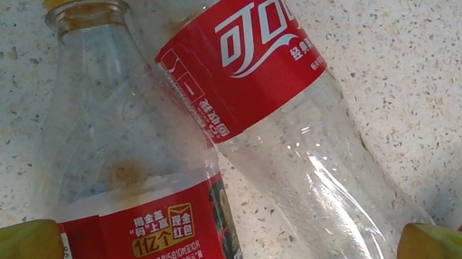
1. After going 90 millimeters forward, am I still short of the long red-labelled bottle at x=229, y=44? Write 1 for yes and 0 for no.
0
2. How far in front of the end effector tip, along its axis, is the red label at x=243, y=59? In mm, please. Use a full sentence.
Along the tool axis, the red label at x=243, y=59 sits beyond the tool tip by 59 millimeters.
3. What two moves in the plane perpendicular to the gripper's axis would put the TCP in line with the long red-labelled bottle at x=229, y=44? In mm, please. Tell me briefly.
It's 1 millimeter left and 36 millimeters up.
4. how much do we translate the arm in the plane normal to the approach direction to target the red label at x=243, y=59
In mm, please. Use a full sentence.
For a straight-on approach to the red label at x=243, y=59, shift the end effector 5 millimeters right and 31 millimeters up.
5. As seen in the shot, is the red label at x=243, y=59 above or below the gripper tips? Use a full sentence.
In the shot, the red label at x=243, y=59 is above the gripper tips.
